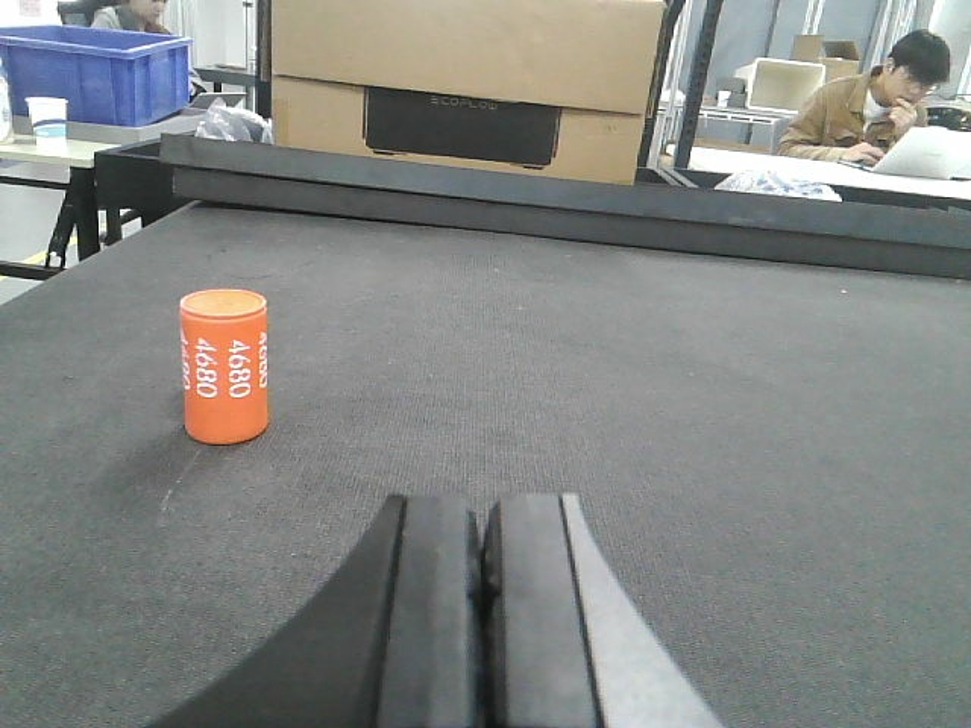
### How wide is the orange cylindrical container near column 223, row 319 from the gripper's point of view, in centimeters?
4 centimeters.

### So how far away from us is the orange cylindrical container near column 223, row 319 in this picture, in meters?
0.39 meters.

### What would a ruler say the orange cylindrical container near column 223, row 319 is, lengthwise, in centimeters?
9 centimeters.

